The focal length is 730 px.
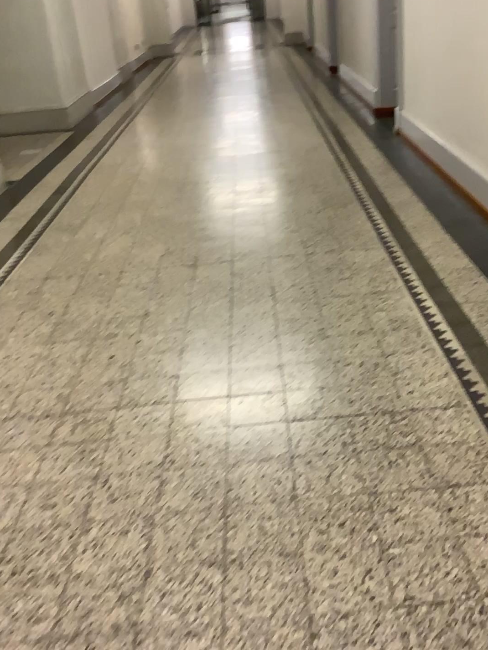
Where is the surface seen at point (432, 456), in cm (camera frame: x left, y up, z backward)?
(-57, -40, -223)

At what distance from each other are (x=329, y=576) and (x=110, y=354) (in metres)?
1.55

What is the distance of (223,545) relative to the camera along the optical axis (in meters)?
1.99

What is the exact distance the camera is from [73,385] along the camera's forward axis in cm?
288

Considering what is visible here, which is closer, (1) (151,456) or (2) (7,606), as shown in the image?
(2) (7,606)

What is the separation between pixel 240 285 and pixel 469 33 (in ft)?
6.63

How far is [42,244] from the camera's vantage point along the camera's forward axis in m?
4.49

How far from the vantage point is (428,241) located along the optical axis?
390cm

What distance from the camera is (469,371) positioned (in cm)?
265

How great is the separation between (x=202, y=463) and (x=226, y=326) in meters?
0.98

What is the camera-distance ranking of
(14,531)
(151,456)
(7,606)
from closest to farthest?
(7,606), (14,531), (151,456)

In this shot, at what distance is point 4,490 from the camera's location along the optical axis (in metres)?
2.31

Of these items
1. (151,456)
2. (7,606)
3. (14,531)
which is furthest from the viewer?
(151,456)

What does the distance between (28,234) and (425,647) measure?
3788mm

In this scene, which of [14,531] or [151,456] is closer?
[14,531]

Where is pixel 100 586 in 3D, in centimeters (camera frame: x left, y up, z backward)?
(36, -66, -190)

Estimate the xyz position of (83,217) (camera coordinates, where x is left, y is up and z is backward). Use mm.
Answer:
(1087, 730, -4940)

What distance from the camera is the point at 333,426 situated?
2438 millimetres

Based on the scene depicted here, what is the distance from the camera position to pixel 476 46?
3945 millimetres

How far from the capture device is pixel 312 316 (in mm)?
3208

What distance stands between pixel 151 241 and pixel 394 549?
284 centimetres

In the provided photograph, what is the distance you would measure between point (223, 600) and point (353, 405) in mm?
921
